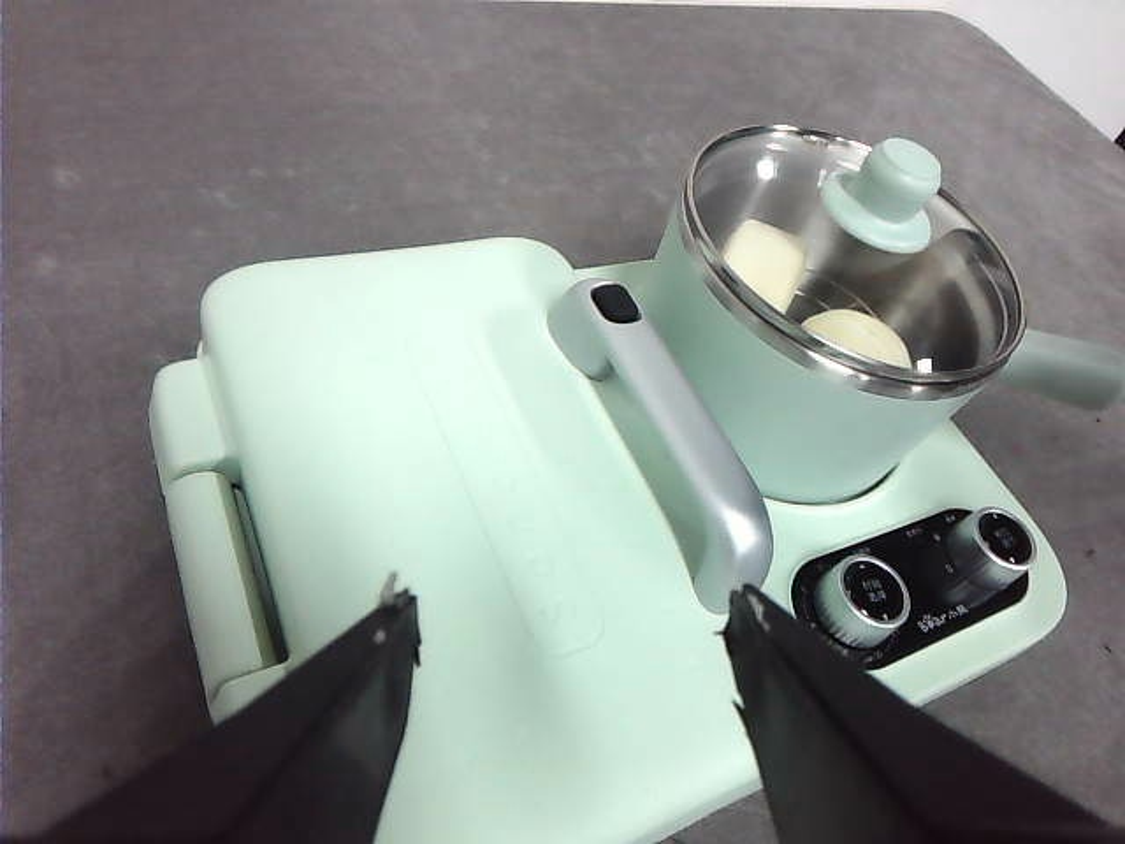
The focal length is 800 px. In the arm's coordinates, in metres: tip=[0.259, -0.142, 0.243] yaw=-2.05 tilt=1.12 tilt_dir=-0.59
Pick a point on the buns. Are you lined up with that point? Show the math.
Buns: at (769, 261)
Going straight down, the gripper lands at: (475, 826)
Error right in the image ≈ 0.106 m
Error up in the image ≈ 0.228 m
Image right, in the arm's axes = (cos(yaw), sin(yaw)) = (cos(-2.05), sin(-2.05)) = (-0.461, -0.887)
Image up, in the arm's axes = (-sin(yaw), cos(yaw)) = (0.887, -0.461)
Move = error right * image right + error up * image up = 0.106 * (-0.461, -0.887) + 0.228 * (0.887, -0.461) = (0.153, -0.199) m
Goal = tip + move = (0.259, -0.142) + (0.153, -0.199) = (0.412, -0.341) m
Length of the move = sqrt(0.153^2 + (-0.199)^2) = 0.251 m
Lined up (within 0.02 m)? 0.251 >= 0.02, so no
